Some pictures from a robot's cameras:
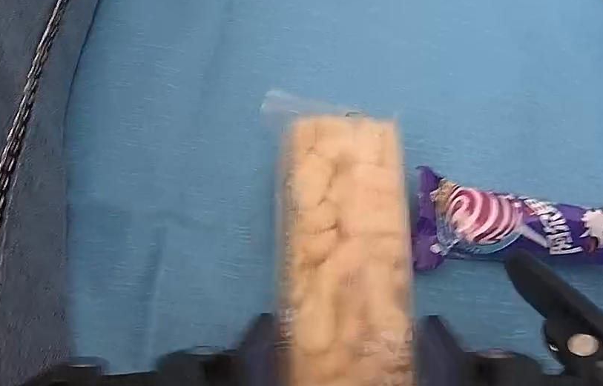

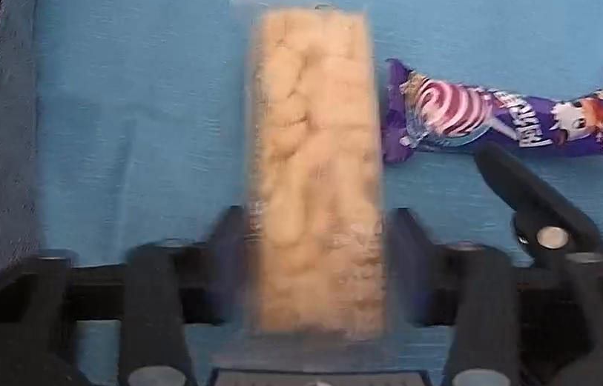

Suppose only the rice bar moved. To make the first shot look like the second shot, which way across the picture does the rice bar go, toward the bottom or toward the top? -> toward the top
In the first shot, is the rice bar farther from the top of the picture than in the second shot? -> yes
